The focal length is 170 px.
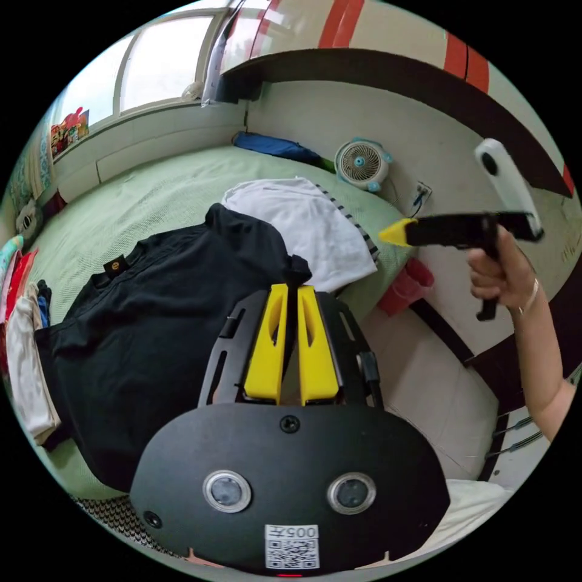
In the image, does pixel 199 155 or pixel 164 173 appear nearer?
pixel 164 173

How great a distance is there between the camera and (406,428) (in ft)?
0.14

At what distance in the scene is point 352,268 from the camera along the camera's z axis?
340 millimetres

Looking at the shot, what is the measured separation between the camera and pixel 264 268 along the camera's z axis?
0.30 meters

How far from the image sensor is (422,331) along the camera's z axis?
3.588 feet

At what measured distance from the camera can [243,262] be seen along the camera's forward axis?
0.32 m

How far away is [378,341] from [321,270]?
3.024ft

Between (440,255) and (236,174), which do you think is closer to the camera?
(236,174)

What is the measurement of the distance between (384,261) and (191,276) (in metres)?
0.53

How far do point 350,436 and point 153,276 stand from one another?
0.40 meters

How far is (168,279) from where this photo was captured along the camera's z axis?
286 mm

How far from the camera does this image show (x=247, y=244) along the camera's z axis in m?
0.33

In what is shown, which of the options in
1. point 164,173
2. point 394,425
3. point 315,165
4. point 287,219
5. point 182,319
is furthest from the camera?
point 315,165

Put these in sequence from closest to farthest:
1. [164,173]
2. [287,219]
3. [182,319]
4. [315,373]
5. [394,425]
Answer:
[394,425] → [315,373] → [182,319] → [287,219] → [164,173]

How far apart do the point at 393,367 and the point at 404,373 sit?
0.10 meters

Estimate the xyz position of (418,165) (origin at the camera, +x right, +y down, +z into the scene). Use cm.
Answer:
(66.3, -68.7, 59.8)

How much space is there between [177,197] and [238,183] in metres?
0.24

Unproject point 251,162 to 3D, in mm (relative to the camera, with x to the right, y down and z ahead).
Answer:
(-229, -736, 766)

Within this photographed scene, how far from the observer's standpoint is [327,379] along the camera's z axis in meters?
0.07

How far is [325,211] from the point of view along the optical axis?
39.1 cm

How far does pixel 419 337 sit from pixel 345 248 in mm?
1179

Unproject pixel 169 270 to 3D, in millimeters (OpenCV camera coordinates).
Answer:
(-256, -51, 297)

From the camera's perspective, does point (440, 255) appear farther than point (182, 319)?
Yes
